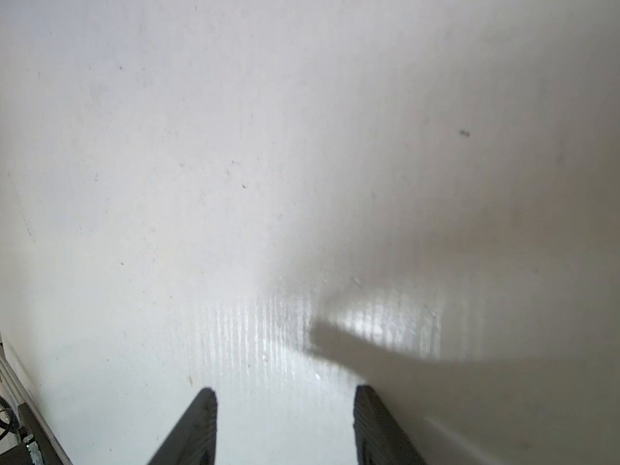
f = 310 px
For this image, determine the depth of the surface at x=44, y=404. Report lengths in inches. The camera is 15.1 in from the surface at x=44, y=404.
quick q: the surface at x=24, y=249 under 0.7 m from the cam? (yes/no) Yes.
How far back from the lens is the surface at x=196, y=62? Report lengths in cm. It's 11.2 cm away.
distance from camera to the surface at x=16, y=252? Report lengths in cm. Maybe 34.2 cm.
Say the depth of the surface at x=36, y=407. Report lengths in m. 0.421 m from the camera.
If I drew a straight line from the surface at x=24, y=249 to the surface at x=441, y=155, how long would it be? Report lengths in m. It's about 0.423 m.
